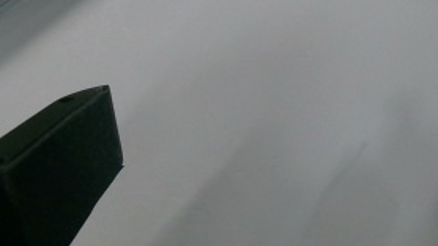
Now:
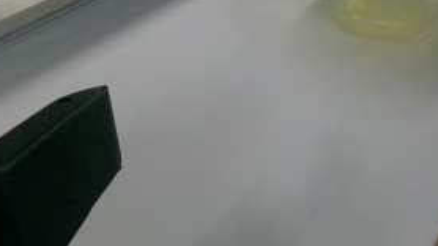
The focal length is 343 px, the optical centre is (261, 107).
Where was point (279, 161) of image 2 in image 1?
[323, 87]
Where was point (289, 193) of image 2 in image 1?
[336, 122]
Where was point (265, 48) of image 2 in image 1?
out of view
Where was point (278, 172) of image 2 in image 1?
[322, 99]
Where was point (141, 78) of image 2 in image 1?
[162, 7]
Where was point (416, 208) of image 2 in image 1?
out of view
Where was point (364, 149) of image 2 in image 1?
[429, 64]
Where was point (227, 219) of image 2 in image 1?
[266, 156]
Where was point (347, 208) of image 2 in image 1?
[408, 136]
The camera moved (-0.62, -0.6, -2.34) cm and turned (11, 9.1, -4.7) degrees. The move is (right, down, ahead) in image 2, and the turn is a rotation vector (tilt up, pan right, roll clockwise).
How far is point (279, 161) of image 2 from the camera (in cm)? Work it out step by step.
Match in image 1: (323, 87)
Lens distortion: small
Without the rotation = (323, 87) rotated by (-11, -9.1, 4.7) degrees = (267, 156)
Disparity in x = 267 − 279 = -12 px
Pixels from centre = 267 − 261 = 6 px
Depth = (focal length × move right − pixels from centre × move ahead) ÷ disparity = (343 × (-0.62) − 6 × (-2.34)) ÷ (-12) = (-212.66 − (-14.04)) ÷ (-12) = -198.62 ÷ (-12) = 16.6 cm
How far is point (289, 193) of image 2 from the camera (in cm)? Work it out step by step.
Match in image 1: (336, 122)
Lens distortion: small
Without the rotation = (336, 122) rotated by (-11, -9.1, 4.7) degrees = (277, 192)
Disparity in x = 277 − 289 = -12 px
Pixels from centre = 277 − 261 = 16 px
Depth = (focal length × move right − pixels from centre × move ahead) ÷ disparity = (343 × (-0.62) − 16 × (-2.34)) ÷ (-12) = (-212.66 − (-37.44)) ÷ (-12) = -175.22 ÷ (-12) = 14.6 cm
